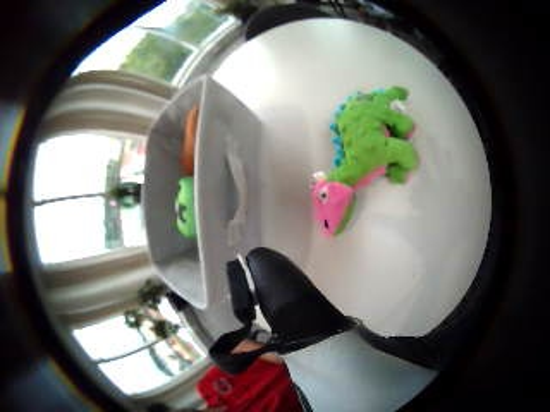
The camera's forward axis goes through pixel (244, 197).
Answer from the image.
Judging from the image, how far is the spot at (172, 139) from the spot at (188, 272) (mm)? That's roughly 367 millimetres.
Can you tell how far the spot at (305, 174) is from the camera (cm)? Close to 24.1 centimetres.
